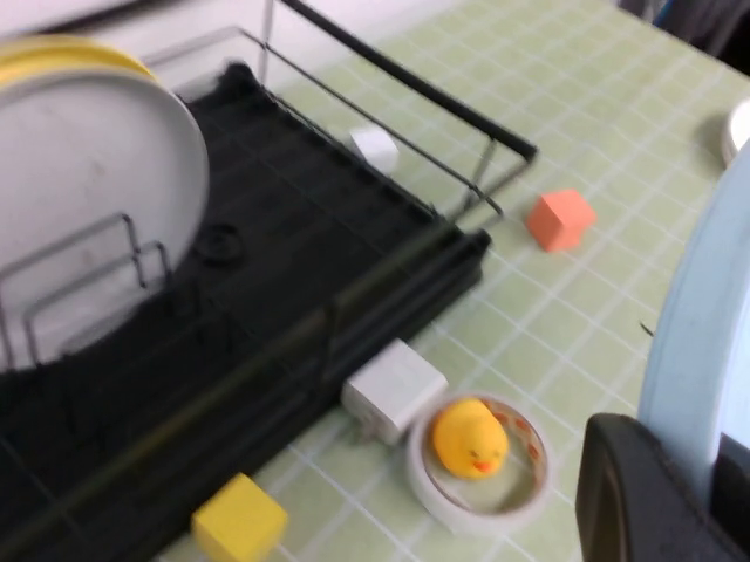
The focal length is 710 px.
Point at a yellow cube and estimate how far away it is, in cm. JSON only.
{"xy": [240, 521], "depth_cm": 38.6}
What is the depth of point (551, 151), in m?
0.711
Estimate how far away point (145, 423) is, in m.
0.429
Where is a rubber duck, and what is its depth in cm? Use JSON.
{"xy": [472, 438], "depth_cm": 44.6}
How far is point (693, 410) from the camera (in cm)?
9.7
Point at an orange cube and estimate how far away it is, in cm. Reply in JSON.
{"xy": [560, 218], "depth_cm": 59.6}
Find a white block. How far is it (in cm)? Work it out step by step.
Pixel: (391, 386)
Opposite edges: (361, 423), (421, 357)
Size in pixels = √((421 - 361)² + (423 - 357)²) = 89 px
Real size ≈ 6.0 cm
Depth = focal length · real size / size in pixels = 710 · 6.0 / 89 = 47.9 cm
